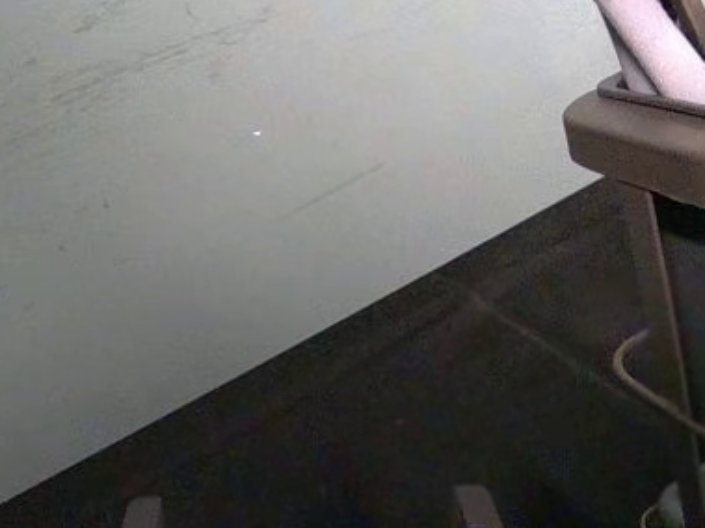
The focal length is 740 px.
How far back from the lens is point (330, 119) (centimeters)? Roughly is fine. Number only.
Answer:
72
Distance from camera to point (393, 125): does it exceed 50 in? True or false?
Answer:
False
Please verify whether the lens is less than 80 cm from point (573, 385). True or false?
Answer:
True
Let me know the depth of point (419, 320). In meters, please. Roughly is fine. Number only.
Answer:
0.42
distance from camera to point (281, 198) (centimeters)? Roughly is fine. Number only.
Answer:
73
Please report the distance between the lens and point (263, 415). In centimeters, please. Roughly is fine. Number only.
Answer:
40
